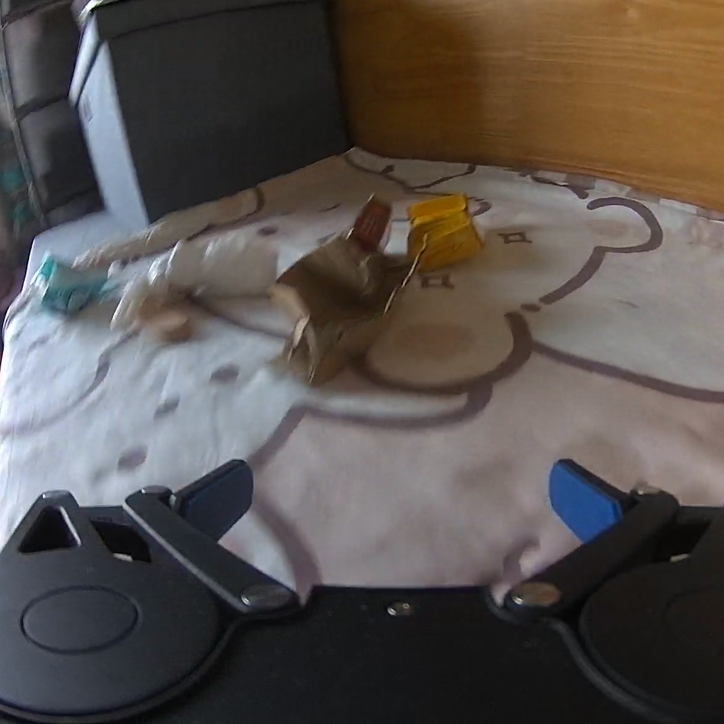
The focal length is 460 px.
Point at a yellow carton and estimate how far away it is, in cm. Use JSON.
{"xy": [445, 233], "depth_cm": 33.6}
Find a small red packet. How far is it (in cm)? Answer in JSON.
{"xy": [371, 224], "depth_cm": 32.2}
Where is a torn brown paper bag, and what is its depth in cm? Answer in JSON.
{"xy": [332, 305], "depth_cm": 27.2}
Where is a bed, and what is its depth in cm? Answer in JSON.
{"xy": [610, 415], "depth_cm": 20.4}
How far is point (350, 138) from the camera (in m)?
0.699
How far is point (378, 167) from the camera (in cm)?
65.8
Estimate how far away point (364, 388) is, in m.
0.246
